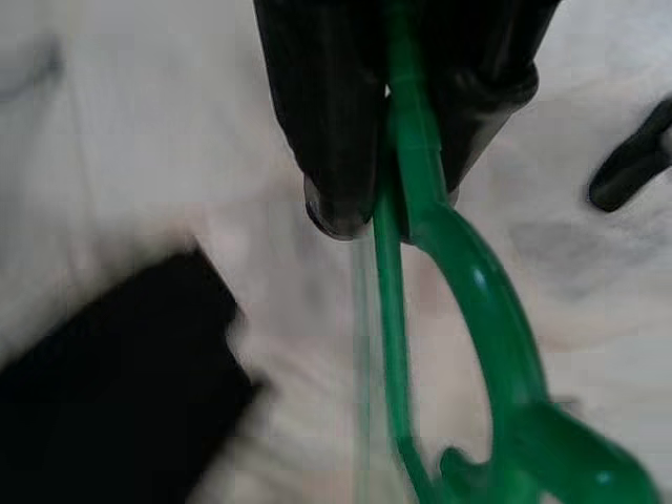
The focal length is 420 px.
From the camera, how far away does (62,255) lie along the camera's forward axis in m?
0.787

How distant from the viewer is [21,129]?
0.753 meters

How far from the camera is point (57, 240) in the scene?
0.783m

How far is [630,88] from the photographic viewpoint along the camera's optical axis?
0.561 metres

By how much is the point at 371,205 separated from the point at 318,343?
72.5cm

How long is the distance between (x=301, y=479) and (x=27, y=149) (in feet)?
2.684

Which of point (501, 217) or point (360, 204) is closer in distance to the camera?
point (360, 204)

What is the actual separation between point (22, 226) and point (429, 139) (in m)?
0.938

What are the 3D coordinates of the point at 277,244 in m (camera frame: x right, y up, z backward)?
(-0.101, 0.021, -0.731)

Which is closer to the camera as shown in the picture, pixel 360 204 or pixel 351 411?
pixel 360 204

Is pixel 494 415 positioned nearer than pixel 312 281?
Yes

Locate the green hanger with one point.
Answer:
[421, 264]

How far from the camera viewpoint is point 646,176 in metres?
0.587

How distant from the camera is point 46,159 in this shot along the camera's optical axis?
0.757 metres

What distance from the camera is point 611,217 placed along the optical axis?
0.612 metres

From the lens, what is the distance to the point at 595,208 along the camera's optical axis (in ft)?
2.013

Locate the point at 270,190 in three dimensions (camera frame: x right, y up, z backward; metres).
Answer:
(-0.109, 0.110, -0.704)

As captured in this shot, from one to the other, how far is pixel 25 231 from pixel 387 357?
3.014 feet
